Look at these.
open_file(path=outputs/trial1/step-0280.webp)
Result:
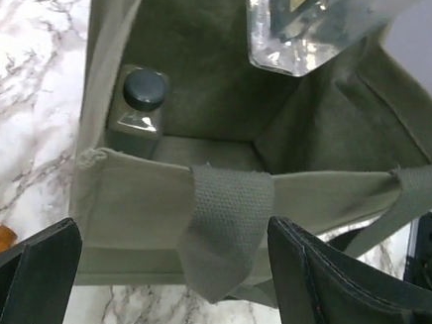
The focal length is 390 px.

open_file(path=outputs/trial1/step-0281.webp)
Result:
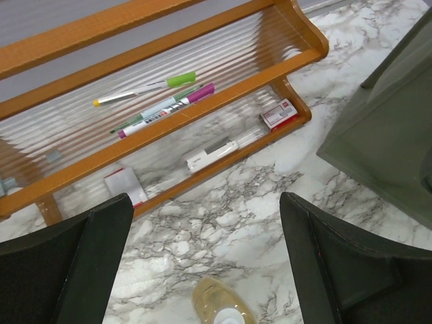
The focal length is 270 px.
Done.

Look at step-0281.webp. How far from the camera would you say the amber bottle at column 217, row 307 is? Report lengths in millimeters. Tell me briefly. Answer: 263 millimetres.
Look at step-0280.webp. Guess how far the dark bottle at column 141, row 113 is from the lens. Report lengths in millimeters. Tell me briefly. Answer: That's 326 millimetres.
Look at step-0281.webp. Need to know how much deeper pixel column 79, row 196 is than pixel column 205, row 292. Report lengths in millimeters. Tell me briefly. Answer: Pixel column 79, row 196 is farther by 175 millimetres.
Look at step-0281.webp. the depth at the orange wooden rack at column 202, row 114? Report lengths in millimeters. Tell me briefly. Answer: I'd say 353 millimetres.
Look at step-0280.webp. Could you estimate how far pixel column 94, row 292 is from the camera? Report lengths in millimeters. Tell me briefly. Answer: Approximately 400 millimetres.
